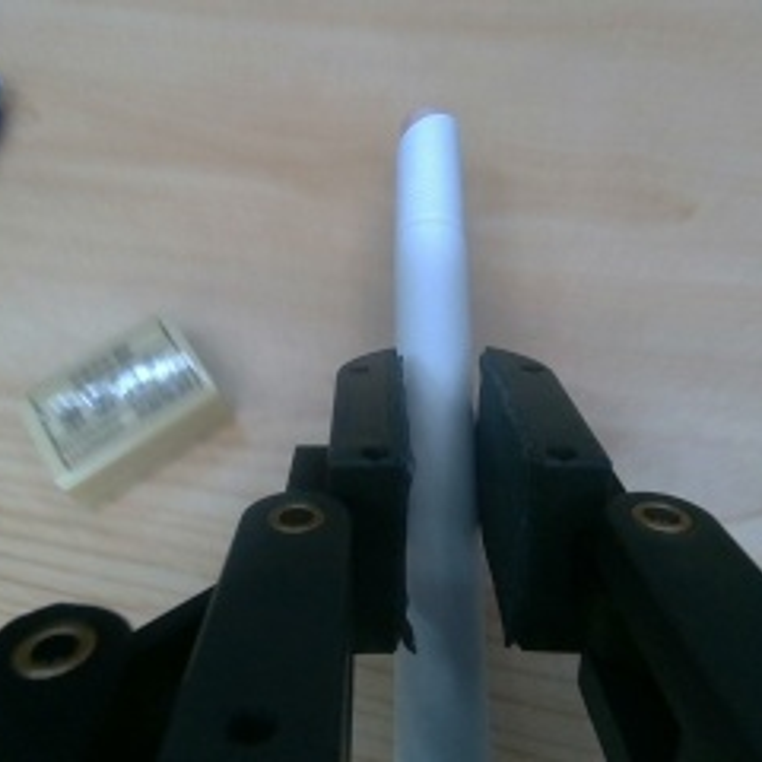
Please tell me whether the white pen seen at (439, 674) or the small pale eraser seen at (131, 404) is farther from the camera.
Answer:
The small pale eraser, I'd say.
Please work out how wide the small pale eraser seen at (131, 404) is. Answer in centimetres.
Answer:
Around 3.1 centimetres across.
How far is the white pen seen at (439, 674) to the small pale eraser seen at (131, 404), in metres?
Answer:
Somewhere around 0.072 metres.
